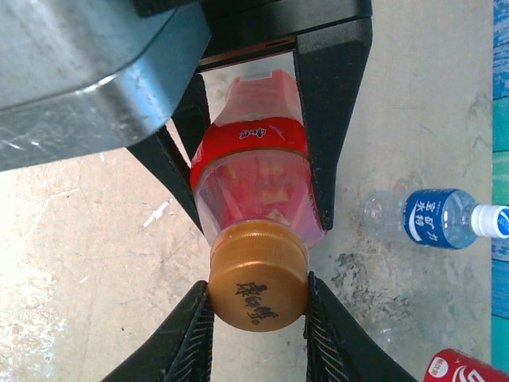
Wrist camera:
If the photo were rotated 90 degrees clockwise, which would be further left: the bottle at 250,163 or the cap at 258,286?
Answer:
the cap
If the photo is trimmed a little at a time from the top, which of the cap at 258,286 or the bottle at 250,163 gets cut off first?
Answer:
the bottle
